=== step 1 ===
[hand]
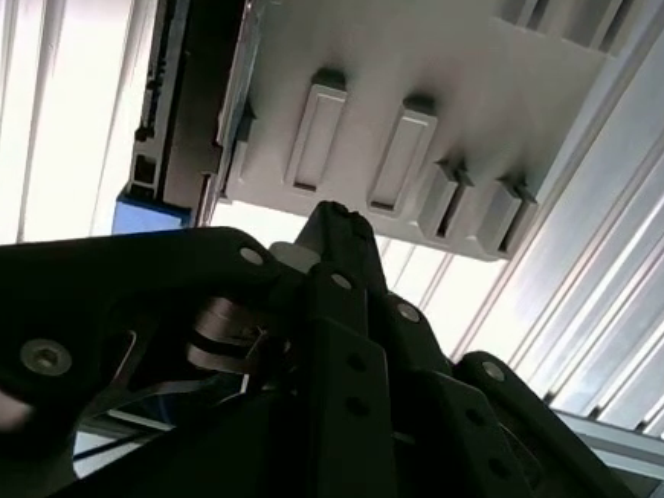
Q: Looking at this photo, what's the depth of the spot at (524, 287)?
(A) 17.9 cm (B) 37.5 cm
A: B
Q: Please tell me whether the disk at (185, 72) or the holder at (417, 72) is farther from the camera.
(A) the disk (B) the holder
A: B
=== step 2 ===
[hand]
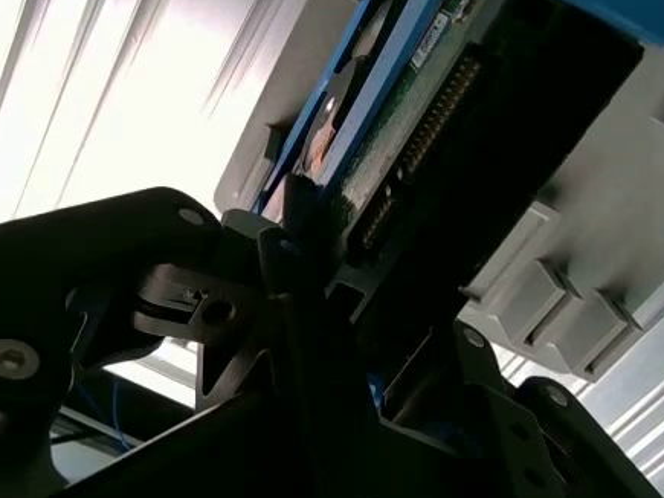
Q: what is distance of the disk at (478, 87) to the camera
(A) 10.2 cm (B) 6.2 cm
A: A
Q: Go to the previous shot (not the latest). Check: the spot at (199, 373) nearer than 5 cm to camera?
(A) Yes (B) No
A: B
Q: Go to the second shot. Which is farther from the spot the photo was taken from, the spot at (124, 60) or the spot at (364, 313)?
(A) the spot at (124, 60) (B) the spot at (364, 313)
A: A
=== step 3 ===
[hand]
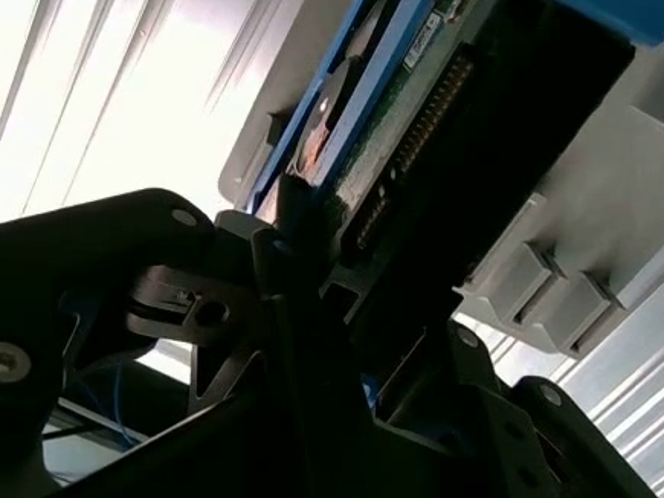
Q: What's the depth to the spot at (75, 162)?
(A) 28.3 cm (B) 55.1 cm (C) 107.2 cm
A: A
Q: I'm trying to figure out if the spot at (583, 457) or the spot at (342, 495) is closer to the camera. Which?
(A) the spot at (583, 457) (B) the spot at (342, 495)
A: B
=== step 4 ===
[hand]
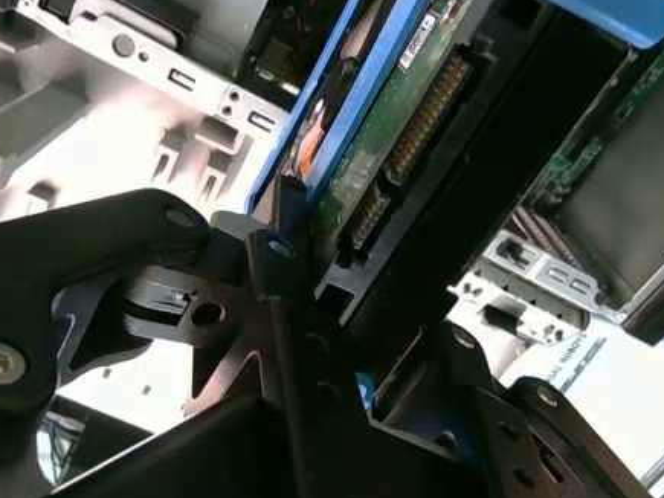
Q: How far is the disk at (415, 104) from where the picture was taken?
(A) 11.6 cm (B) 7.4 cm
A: A
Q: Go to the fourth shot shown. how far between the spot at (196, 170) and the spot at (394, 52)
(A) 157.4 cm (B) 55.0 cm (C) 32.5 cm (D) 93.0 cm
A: C
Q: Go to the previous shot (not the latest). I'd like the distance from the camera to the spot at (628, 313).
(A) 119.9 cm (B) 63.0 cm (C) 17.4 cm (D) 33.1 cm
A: D
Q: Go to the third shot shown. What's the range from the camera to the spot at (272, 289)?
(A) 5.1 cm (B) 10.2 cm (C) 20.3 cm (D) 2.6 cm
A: B
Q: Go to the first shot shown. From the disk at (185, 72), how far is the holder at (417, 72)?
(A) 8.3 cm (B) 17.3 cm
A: B
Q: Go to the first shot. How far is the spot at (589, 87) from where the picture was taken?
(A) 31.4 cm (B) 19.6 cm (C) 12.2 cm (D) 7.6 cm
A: A
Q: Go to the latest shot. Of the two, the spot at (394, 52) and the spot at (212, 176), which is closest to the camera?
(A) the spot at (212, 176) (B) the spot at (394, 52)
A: B
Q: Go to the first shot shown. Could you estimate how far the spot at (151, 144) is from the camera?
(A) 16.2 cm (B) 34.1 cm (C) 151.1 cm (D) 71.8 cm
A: A
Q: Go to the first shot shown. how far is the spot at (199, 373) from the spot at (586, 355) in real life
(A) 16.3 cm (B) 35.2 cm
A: B
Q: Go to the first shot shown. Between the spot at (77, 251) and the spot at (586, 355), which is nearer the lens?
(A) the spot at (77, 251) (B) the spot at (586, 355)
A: A
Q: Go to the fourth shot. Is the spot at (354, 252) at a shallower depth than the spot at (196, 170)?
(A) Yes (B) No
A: A
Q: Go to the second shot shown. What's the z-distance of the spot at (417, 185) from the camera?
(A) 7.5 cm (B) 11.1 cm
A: B
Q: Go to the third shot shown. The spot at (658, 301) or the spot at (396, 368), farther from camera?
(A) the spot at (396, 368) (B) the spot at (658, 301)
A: B
